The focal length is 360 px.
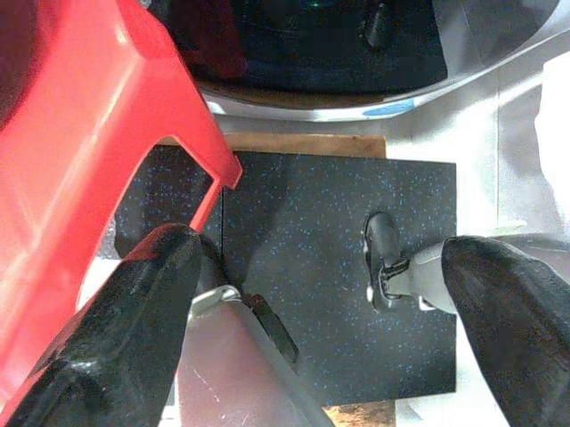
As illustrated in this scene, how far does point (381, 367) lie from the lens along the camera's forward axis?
2.350ft

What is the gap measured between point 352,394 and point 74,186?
680 mm

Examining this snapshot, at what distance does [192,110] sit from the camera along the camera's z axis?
1.056 ft

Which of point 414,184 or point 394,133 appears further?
point 394,133

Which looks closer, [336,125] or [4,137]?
[4,137]

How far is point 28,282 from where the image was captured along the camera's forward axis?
189 millimetres

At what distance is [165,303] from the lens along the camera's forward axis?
0.240 feet

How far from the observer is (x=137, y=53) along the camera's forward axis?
20.9cm

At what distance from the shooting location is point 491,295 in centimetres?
7.9

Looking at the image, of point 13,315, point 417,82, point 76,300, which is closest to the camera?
point 13,315

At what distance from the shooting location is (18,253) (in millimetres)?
187

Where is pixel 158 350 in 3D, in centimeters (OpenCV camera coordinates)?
(-2.5, 2.7, 7.0)

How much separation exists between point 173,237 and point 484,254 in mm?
73

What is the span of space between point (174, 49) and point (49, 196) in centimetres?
13.4

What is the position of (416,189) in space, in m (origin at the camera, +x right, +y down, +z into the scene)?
(0.260, -0.041, 0.729)

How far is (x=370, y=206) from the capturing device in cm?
70.7

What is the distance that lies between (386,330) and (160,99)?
631 mm
